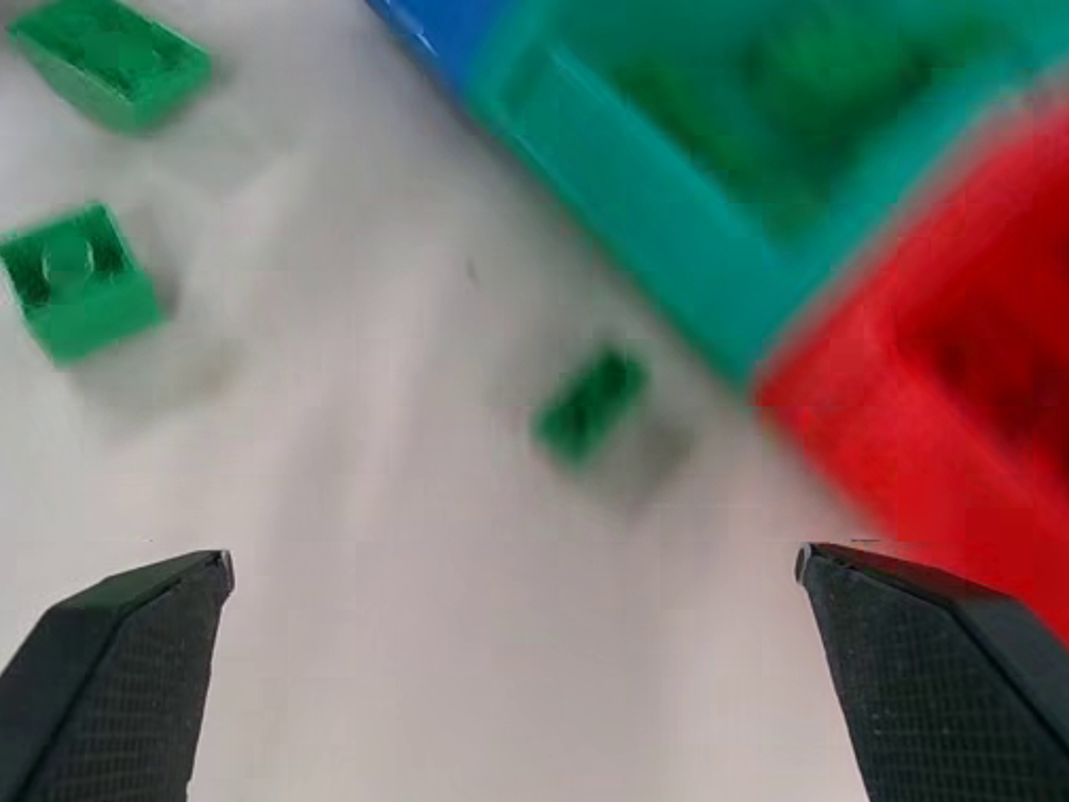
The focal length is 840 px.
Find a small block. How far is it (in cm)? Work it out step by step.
Location: (578, 422)
Endpoints: (552, 451), (632, 358)
Apparent span = √((632 − 552)² + (451 − 358)²) = 123 px
Real span ≈ 3.2 cm
Depth = focal length × real span ÷ apparent span = 840 × 3.2 ÷ 123 = 21.9 cm
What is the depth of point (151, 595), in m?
0.08
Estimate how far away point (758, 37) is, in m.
0.27
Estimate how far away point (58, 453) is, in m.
0.23
